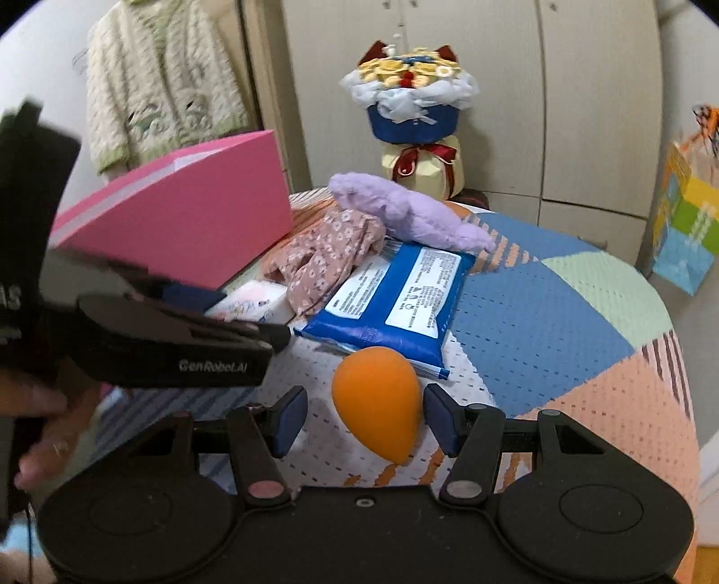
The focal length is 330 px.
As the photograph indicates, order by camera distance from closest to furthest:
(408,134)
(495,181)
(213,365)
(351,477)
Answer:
(213,365) < (351,477) < (408,134) < (495,181)

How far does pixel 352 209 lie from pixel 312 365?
0.098 metres

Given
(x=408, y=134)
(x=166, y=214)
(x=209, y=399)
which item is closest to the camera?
(x=209, y=399)

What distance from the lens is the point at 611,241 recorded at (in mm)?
758

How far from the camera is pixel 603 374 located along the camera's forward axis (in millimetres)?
162

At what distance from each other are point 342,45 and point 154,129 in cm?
60.8

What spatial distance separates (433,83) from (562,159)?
1.411ft

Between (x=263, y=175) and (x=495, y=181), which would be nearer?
(x=263, y=175)

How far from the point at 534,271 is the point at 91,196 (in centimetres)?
47.8

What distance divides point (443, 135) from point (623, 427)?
64.1 centimetres

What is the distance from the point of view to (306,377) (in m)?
0.187

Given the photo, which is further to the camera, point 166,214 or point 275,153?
point 275,153

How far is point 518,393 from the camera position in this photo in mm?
162

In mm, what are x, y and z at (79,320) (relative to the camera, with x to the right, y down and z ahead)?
(-91, 1, 78)

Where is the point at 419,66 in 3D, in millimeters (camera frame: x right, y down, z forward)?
(109, -491, 512)

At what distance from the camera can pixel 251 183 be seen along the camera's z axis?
0.277 meters

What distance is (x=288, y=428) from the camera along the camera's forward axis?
10.5cm

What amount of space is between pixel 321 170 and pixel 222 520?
3.485 ft

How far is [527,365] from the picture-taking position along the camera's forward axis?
0.579ft

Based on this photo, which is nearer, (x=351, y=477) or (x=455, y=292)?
(x=351, y=477)

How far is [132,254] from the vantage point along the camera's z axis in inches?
7.47

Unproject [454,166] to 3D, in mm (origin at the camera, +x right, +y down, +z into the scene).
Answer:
(198, -333, 663)

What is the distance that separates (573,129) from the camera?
2.058 feet
